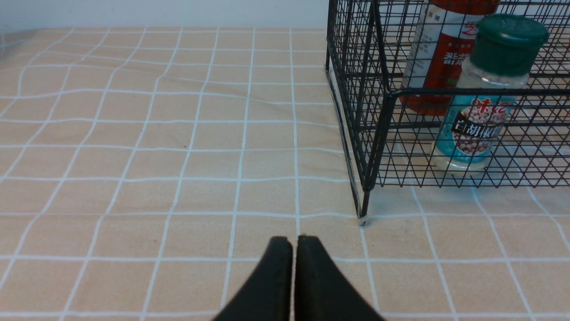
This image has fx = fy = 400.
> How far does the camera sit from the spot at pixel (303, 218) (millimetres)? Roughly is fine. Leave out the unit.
303
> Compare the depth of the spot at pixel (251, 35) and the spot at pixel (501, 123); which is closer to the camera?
spot at pixel (501, 123)
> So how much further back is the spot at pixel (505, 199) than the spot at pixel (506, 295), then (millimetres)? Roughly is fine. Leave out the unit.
64
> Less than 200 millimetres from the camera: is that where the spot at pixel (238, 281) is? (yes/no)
No.
